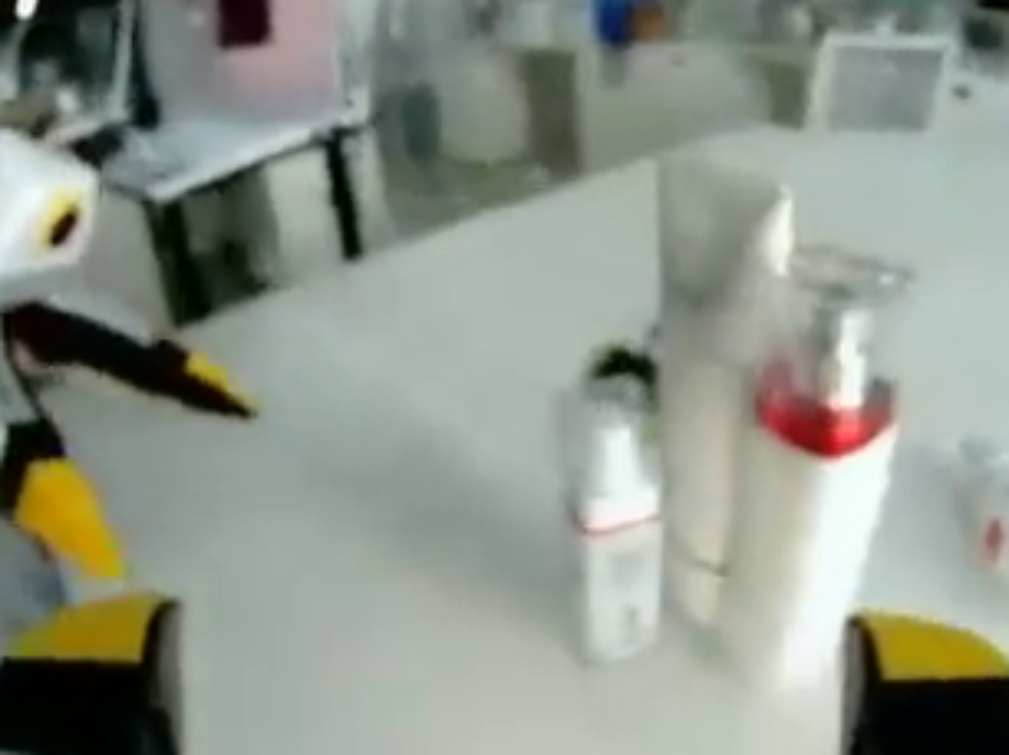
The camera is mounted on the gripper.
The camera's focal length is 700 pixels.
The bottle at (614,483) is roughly 0.029 m across.
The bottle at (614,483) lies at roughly 0.209 m from the camera.
